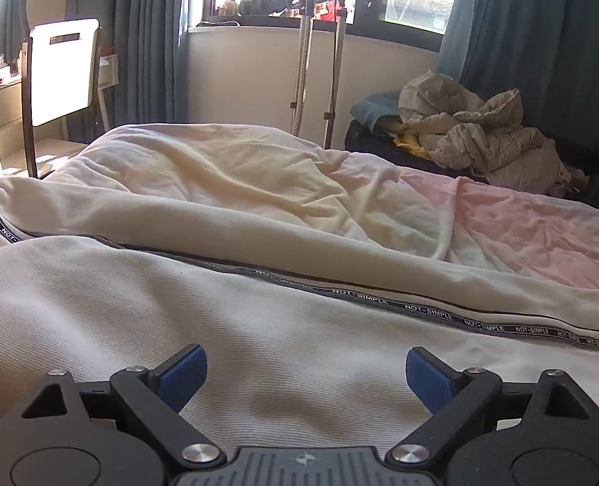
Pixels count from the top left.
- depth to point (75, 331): 15 centimetres.
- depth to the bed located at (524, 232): 44 centimetres.
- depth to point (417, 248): 35 centimetres.
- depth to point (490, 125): 110 centimetres.
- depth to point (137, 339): 17 centimetres.
